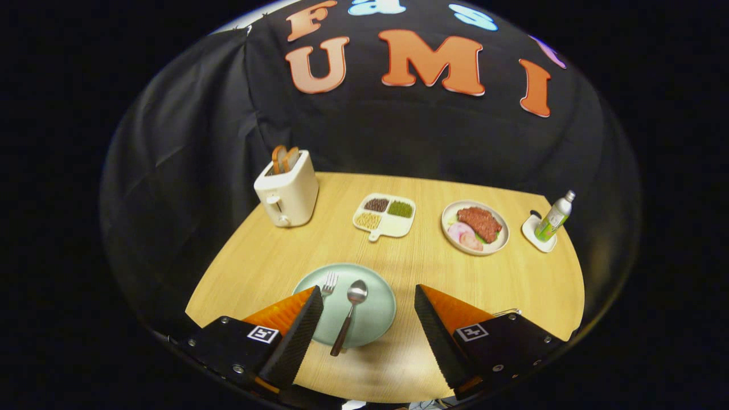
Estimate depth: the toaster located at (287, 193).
The z-distance from the camera to the toaster located at (287, 193) is 41.8 cm.
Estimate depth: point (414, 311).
The z-distance from the camera to point (414, 311) is 30.3 cm.
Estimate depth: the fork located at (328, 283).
The z-distance from the camera to the fork located at (328, 283) is 35.2 cm.
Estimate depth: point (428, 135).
The z-distance from the camera to point (428, 135) is 60.1 cm.
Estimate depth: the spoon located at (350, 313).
The z-distance from the camera to the spoon located at (350, 313) is 29.8 cm.
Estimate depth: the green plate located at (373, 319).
The z-distance from the camera to the green plate located at (373, 319) is 29.0 cm.
